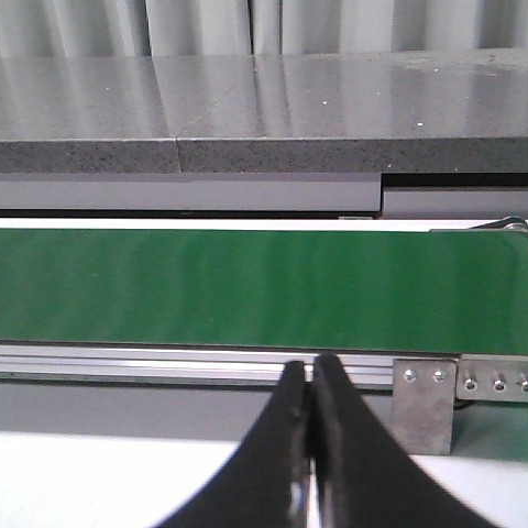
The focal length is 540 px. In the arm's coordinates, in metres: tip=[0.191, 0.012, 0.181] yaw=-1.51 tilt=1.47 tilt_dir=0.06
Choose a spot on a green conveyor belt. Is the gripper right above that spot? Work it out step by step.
Green conveyor belt: at (245, 286)
Spot straight below the gripper: below the picture
Error right in the picture ~ -0.048 m
Error up in the picture ~ 0.220 m
Picture right, in the arm's axes = (cos(yaw), sin(yaw)) = (cos(-1.51), sin(-1.51)) = (0.061, -0.998)
Picture up, in the arm's axes = (-sin(yaw), cos(yaw)) = (0.998, 0.061)
Move = error right * picture right + error up * picture up = -0.048 * (0.061, -0.998) + 0.220 * (0.998, 0.061) = (0.217, 0.061) m
Goal = tip + move = (0.191, 0.012) + (0.217, 0.061) = (0.408, 0.073) m
Length of the move = sqrt(0.217**2 + 0.061**2) = 0.225 m
Lined up (within 0.02 m)? 0.225 >= 0.02, so no
